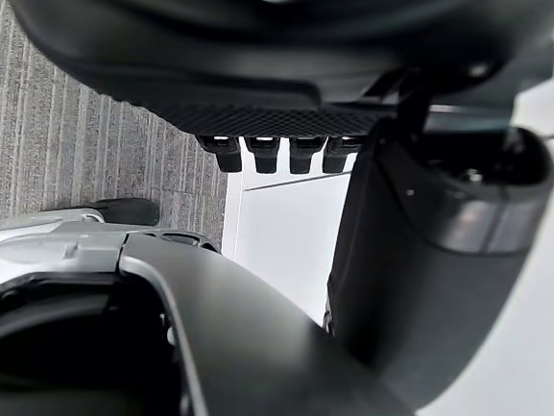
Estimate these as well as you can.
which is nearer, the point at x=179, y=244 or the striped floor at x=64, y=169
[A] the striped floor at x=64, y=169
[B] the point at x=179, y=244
B
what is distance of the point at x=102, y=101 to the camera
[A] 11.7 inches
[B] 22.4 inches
B
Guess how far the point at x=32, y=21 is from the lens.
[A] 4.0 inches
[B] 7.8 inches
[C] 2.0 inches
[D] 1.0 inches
C
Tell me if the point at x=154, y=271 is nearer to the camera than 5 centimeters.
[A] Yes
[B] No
B
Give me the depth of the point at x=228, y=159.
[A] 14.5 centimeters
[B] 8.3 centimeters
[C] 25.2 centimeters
A
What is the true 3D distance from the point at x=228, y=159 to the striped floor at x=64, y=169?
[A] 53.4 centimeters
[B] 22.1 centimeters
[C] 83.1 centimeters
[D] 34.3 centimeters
A
